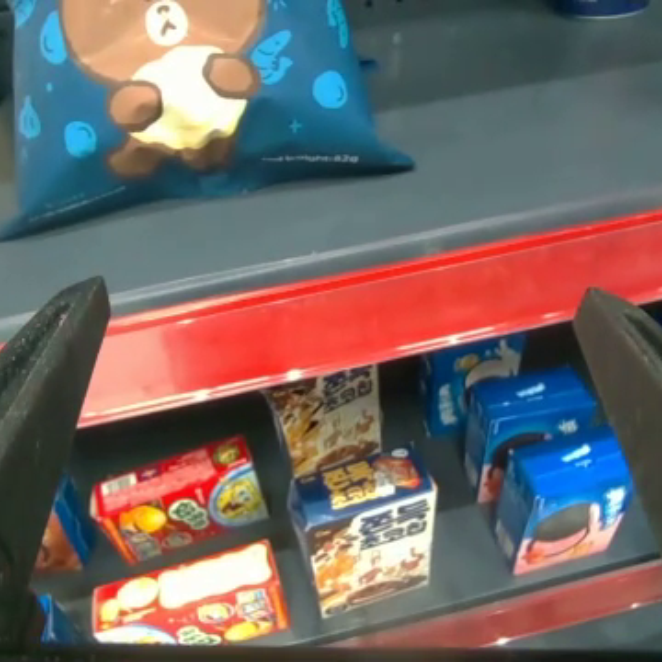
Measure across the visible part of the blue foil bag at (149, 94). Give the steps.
Physical size ≈ 15.7 cm
Edge pixels: (15, 119), (356, 58)
Size in pixels = √((356 − 15)² + (119 − 58)²) = 346 px
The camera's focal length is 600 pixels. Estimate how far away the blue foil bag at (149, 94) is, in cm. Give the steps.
Depth = focal length × physical size ÷ size in pixels = 600 × 15.7 ÷ 346 = 27.2 cm
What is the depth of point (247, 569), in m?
0.50
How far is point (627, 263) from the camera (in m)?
0.28
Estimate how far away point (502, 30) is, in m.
0.44
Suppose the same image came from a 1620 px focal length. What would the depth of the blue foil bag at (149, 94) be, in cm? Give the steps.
Depth = focal length × physical size ÷ size in pixels = 1620 × 15.7 ÷ 346 = 73.5 cm
